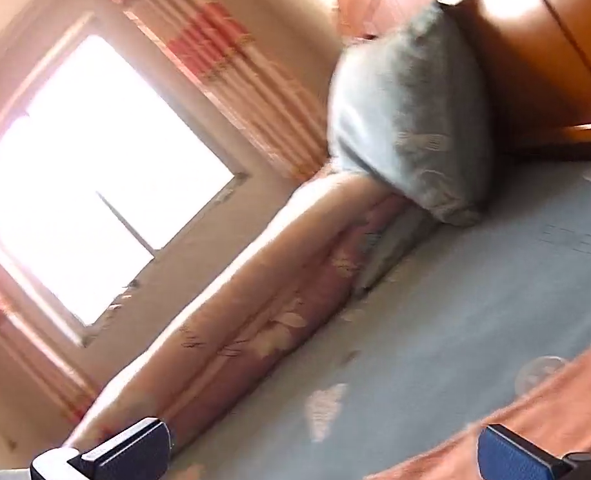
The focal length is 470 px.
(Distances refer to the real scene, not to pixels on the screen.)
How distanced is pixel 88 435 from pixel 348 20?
1367mm

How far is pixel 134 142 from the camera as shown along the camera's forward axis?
2615mm

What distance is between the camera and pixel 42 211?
267.8 centimetres

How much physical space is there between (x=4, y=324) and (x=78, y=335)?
48.3cm

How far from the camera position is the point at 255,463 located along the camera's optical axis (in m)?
0.660

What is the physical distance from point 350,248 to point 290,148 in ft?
4.821

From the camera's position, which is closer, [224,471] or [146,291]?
[224,471]

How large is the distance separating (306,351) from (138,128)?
2104mm

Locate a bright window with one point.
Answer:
(97,180)

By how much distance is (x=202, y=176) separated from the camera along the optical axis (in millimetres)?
2652

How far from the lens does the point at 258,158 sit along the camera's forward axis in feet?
8.317

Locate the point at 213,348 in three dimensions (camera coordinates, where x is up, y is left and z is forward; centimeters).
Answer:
(-22.5, 17.5, 99.3)

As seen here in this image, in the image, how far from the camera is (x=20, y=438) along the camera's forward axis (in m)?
2.441

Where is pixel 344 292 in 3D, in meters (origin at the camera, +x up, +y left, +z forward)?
(-0.107, -0.101, 0.978)

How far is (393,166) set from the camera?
859 mm

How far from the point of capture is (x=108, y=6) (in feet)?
7.843

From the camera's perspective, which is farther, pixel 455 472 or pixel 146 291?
pixel 146 291
